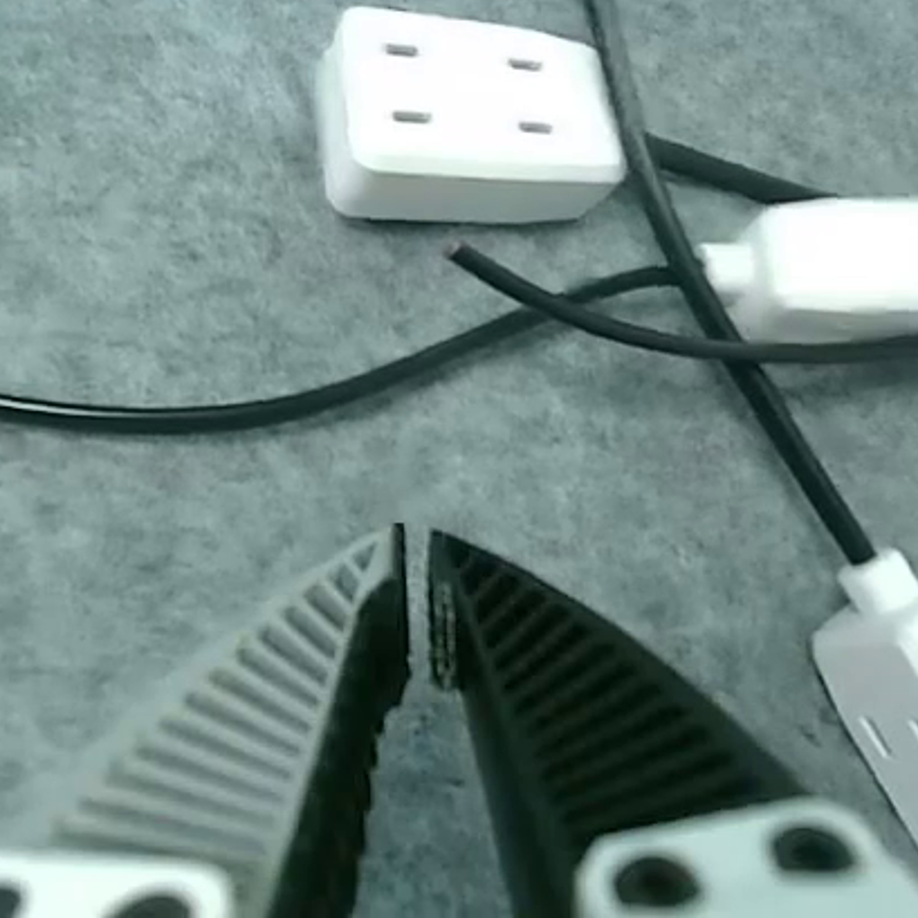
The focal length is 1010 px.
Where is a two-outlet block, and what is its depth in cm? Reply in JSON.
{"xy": [472, 120], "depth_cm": 16.0}
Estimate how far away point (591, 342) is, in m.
0.18
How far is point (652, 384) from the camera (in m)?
0.18
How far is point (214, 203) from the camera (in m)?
0.16
